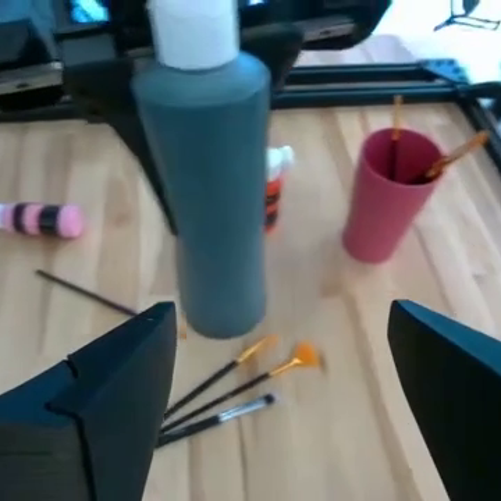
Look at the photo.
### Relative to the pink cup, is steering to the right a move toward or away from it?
Toward

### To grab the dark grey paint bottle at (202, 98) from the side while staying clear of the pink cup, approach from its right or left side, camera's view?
Left

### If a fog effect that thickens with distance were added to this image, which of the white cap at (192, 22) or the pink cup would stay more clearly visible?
The white cap

